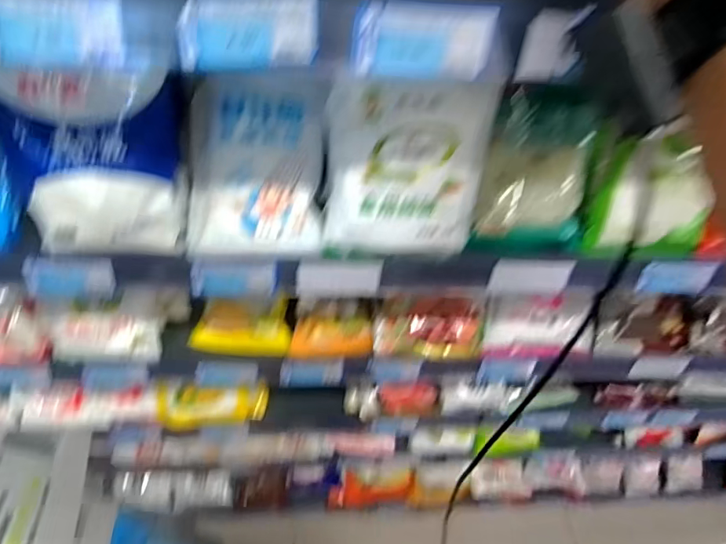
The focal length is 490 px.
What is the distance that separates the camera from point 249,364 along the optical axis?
0.67 meters

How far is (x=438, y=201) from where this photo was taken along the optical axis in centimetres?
47.5

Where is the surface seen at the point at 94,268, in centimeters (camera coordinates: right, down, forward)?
(-26.8, -0.4, 46.0)

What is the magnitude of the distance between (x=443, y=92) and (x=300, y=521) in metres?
1.21

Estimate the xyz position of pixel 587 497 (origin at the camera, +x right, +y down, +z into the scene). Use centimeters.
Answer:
(58.2, 59.6, 133.9)

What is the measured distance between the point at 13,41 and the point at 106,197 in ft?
0.49

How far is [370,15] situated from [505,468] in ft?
4.23

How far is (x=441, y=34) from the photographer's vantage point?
318mm

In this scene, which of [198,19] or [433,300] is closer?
[198,19]

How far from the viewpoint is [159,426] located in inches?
31.39

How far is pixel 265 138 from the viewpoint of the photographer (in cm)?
48.0

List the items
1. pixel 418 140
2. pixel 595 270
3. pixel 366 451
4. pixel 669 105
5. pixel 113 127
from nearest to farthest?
1. pixel 669 105
2. pixel 113 127
3. pixel 418 140
4. pixel 595 270
5. pixel 366 451

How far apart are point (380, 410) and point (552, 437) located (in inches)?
22.29

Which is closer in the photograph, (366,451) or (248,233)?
(248,233)

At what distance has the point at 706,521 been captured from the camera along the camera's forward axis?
128.9cm

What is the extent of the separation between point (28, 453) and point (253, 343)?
1.460 feet

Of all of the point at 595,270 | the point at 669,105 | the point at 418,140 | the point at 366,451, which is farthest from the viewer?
the point at 366,451

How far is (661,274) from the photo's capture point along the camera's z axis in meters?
0.56

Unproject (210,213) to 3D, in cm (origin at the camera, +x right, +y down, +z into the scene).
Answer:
(-15.4, -5.8, 47.6)

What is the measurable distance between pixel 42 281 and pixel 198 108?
0.24 metres

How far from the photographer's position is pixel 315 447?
3.344 feet

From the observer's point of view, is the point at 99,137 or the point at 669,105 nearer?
the point at 669,105

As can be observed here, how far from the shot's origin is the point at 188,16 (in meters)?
0.28
